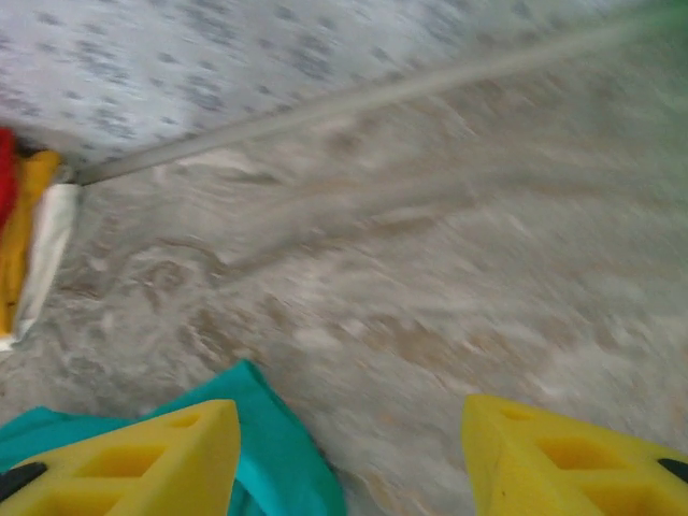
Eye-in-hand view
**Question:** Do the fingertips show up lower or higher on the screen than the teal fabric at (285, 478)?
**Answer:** higher

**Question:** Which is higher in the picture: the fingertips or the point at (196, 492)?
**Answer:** the fingertips

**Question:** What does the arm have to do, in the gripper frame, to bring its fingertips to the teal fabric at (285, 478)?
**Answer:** left: 1.4 in; down: 5.9 in; forward: 3.9 in

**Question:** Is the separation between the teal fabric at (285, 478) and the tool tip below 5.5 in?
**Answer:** no

